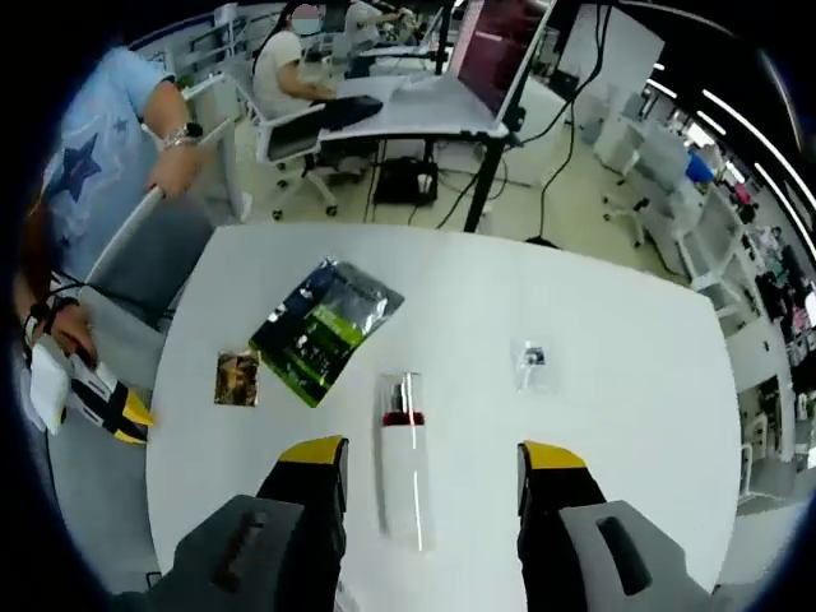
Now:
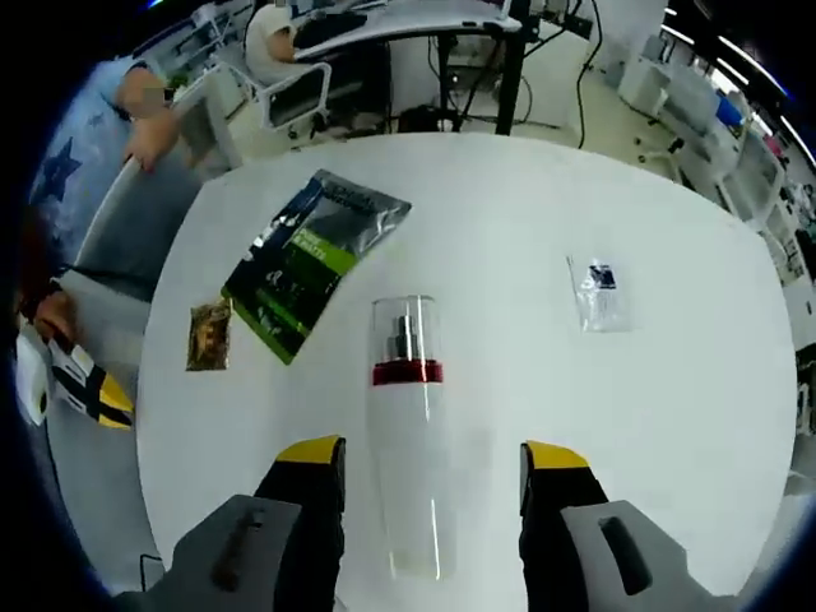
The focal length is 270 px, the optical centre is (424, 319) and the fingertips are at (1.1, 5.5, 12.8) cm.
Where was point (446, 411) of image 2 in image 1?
[427, 445]
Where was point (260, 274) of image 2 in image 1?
[287, 337]
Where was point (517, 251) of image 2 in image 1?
[476, 337]
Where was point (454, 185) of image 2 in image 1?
[435, 282]
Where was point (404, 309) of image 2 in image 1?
[401, 380]
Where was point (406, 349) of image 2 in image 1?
[402, 405]
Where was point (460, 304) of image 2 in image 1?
[437, 375]
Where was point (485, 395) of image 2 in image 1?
[453, 436]
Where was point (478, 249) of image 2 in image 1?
[450, 335]
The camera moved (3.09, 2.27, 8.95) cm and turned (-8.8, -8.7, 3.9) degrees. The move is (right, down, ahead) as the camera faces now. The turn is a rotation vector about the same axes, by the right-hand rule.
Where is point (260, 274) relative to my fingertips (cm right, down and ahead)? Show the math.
Same point in image 1: (287, 337)
Lens distortion: too large to triangulate
Depth ≈ 19.7 cm
Right of the camera ≈ -14.0 cm
Down from the camera ≈ -3.8 cm
Offset = (right, down, depth) − fingertips = (-14.0, -3.8, 19.7) − (1.1, 5.5, 12.8) = (-15.1, -9.3, 6.9) cm
Between the fingers? no
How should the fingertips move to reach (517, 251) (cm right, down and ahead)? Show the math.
Same point in image 1: (476, 337)
Lens distortion: too large to triangulate
Depth ≈ 19.4 cm
Right of the camera ≈ 7.1 cm
Down from the camera ≈ -5.2 cm
Offset = (right, down, depth) − fingertips = (7.1, -5.2, 19.4) − (1.1, 5.5, 12.8) = (6.0, -10.7, 6.6) cm
Between the fingers? no
